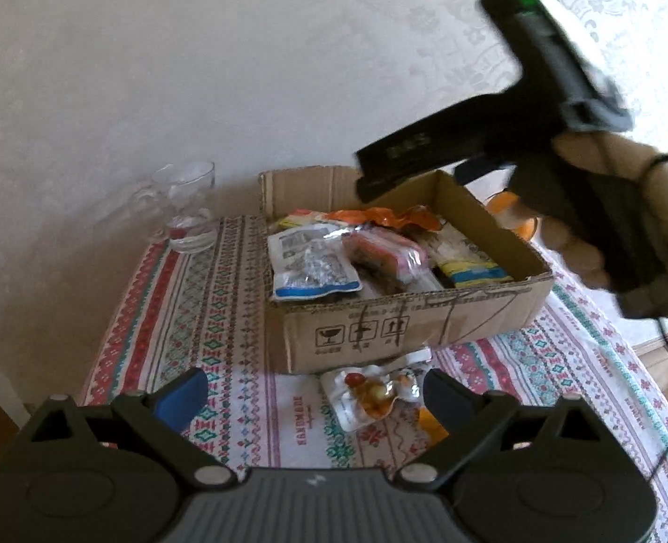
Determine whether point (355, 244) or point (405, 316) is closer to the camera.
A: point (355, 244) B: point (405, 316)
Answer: B
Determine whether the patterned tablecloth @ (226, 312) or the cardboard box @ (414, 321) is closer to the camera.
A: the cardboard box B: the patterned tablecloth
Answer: A
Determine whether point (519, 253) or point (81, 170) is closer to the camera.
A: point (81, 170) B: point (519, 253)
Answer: B
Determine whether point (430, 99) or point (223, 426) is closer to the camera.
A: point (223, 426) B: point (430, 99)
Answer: A
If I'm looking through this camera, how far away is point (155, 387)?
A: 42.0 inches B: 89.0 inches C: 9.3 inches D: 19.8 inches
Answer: C
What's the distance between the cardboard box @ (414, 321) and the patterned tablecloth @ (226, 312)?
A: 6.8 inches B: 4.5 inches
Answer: A
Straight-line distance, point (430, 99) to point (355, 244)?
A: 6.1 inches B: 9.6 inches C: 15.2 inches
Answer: B
